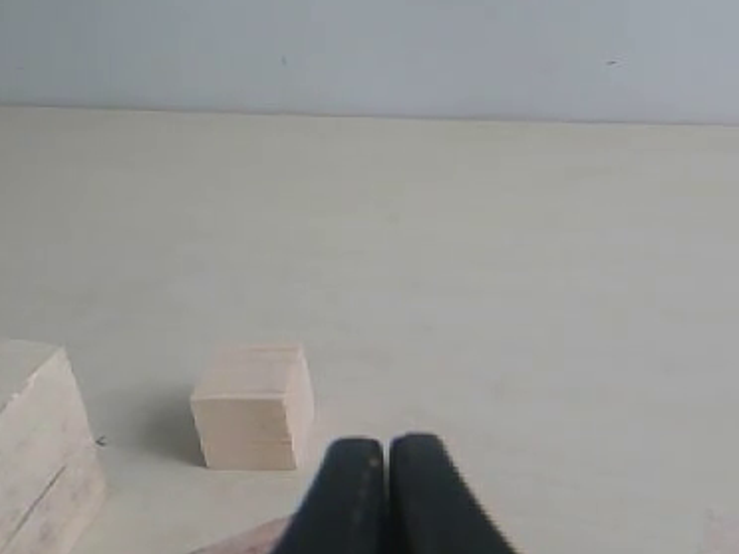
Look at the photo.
In this picture, how far from the camera is pixel (376,245) (meters)? That's 0.575 m.
Looking at this photo, what's the depth of pixel (26,364) (meters)? 0.366 m from the camera.
Which has the larger distance to the camera, pixel (577,489) or pixel (70,10)? Looks like pixel (70,10).
